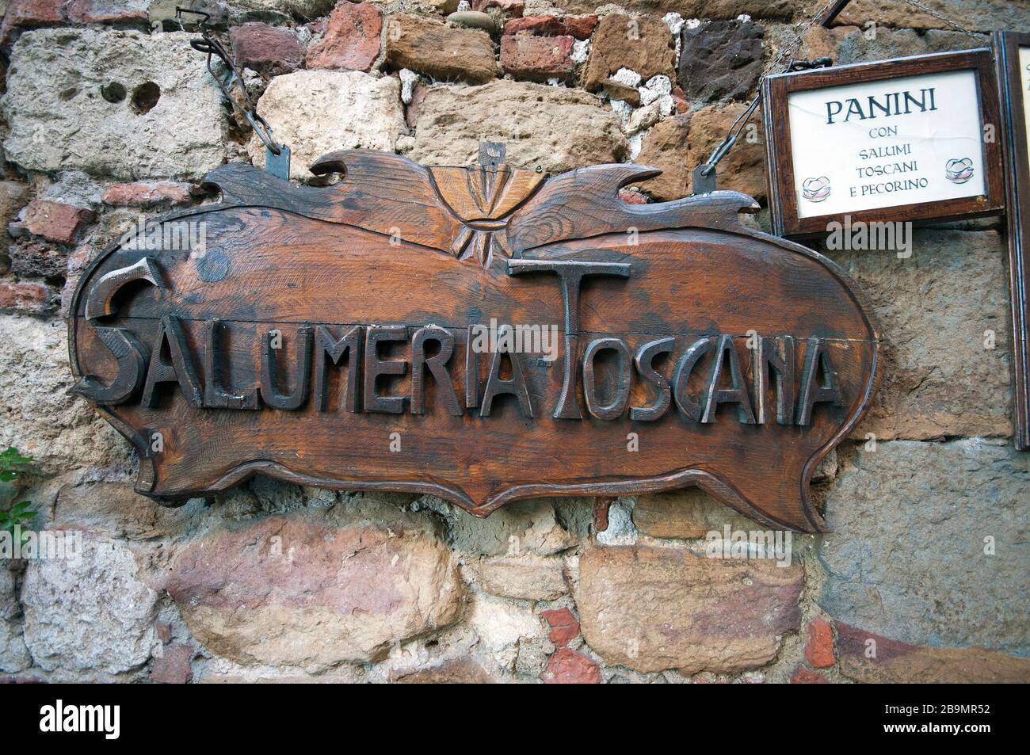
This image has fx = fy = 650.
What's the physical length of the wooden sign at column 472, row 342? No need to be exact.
around 96 cm
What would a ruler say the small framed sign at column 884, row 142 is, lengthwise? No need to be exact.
around 29 cm
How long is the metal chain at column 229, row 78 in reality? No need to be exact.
around 23 cm
